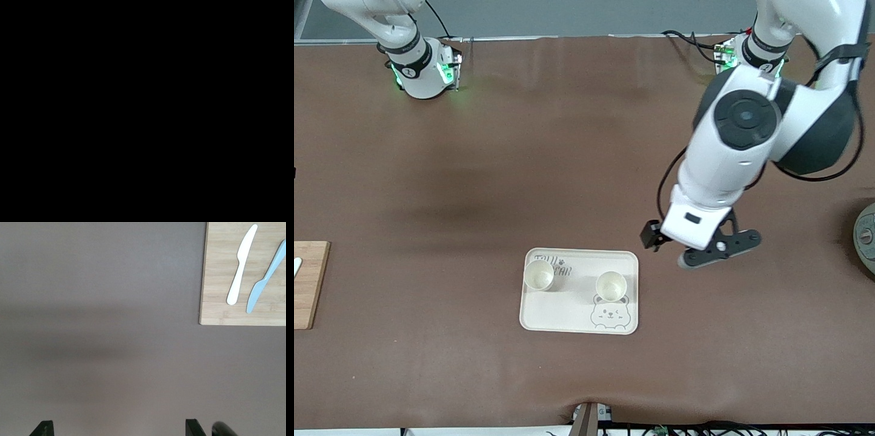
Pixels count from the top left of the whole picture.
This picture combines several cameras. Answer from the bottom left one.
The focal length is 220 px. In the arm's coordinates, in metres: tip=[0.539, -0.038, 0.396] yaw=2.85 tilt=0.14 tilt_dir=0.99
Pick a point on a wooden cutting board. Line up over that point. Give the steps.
Wooden cutting board: at (219, 289)
Going straight down, the gripper lands at: (134, 326)
Offset right in the picture ≈ 0.197 m
Offset up in the picture ≈ 0.088 m
Picture right, in the arm's axes = (cos(yaw), sin(yaw)) = (cos(2.85), sin(2.85)) = (-0.958, 0.287)
Picture up, in the arm's axes = (-sin(yaw), cos(yaw)) = (-0.287, -0.958)
Move = offset right × picture right + offset up × picture up = 0.197 × (-0.958, 0.287) + 0.088 × (-0.287, -0.958) = (-0.214, -0.028) m
New position = tip + move = (0.539, -0.038) + (-0.214, -0.028) = (0.325, -0.066) m
Distance to move = √((-0.214)² + (-0.028)²) = 0.216 m
Lined up before the move (within 0.02 m)? 0.216 ≥ 0.02, so no
